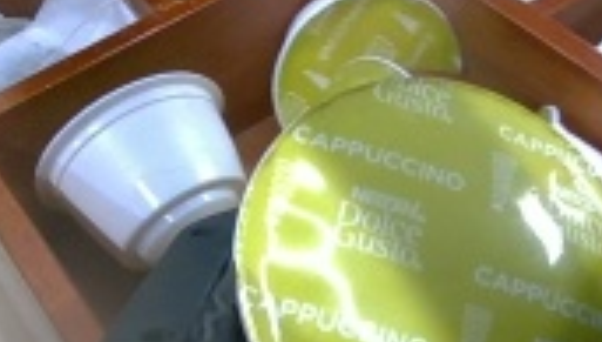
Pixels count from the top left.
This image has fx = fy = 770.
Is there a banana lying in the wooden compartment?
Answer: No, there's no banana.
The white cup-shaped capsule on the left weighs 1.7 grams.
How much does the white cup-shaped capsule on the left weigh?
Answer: It weighs 1.7 grams.
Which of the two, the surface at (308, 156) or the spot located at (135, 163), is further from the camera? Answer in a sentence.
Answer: Of the surface at (308, 156) and the spot located at (135, 163), the more remote from the camera is the spot located at (135, 163).
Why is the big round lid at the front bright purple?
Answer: It's yellow-green, not purple.
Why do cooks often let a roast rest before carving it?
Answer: Resting helps the meat hold on to its juices when it is cut.
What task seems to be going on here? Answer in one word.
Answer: Sorting
